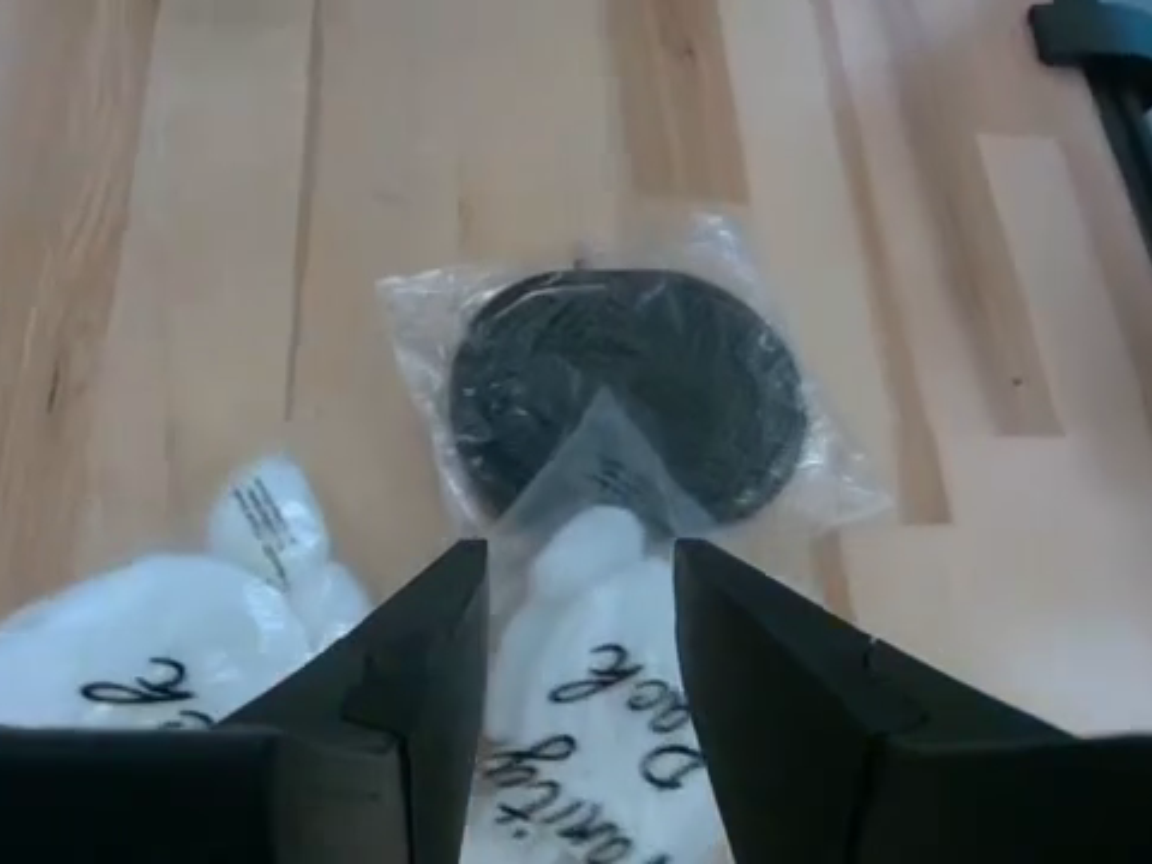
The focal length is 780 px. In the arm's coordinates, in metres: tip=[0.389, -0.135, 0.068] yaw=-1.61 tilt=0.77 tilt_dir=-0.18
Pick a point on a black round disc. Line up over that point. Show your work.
Black round disc: pixel (625, 397)
Spot straight below the gripper: (537, 634)
Error right in the image: about 0.025 m
Error up in the image: about 0.061 m
Image right, in the arm's axes = (cos(yaw), sin(yaw)) = (cos(-1.61), sin(-1.61)) = (-0.039, -0.999)
Image up, in the arm's axes = (-sin(yaw), cos(yaw)) = (0.999, -0.039)
Move = error right * image right + error up * image up = 0.025 * (-0.039, -0.999) + 0.061 * (0.999, -0.039) = (0.060, -0.027) m
Goal = tip + move = (0.389, -0.135) + (0.060, -0.027) = (0.449, -0.162) m
Distance to move = sqrt(0.060^2 + (-0.027)^2) = 0.066 m
Lined up before moving (within 0.02 m)? 0.066 >= 0.02, so no
